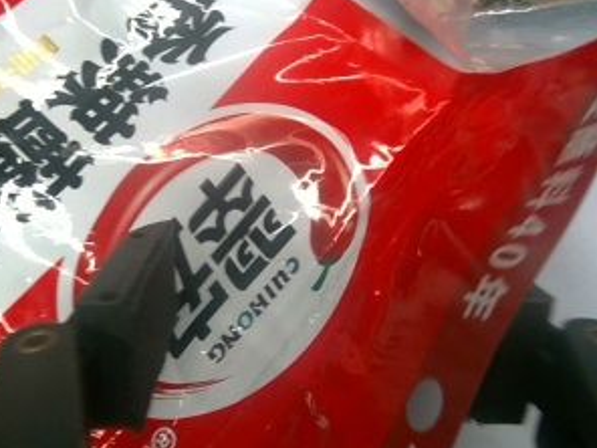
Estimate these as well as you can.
Input: Looking at this photo, what's the depth of the red packet located at 249,182?
[A] 111 millimetres
[B] 188 millimetres
[C] 65 millimetres
Output: A
Input: Which one is closer up, the surface at 158,83 or the surface at 69,376?
[A] the surface at 158,83
[B] the surface at 69,376
Output: B
Input: Distance of the surface at 261,162 from the lens?
[A] 28 millimetres
[B] 113 millimetres
[C] 57 millimetres
Output: B
Input: what is distance of the surface at 13,174 to the camera
[A] 65 millimetres
[B] 153 millimetres
[C] 100 millimetres
[D] 235 millimetres
Output: C
Input: Is the surface at 293,442 less than 180 millimetres out from the lens?
[A] No
[B] Yes
Output: B
Input: What's the distance between the red packet located at 249,182 and the surface at 69,376?
[A] 67 millimetres
[B] 128 millimetres
Output: A
Input: What distance separates the surface at 93,61 from the camera?
[A] 277 millimetres
[B] 113 millimetres
[C] 177 millimetres
[D] 73 millimetres
Output: B
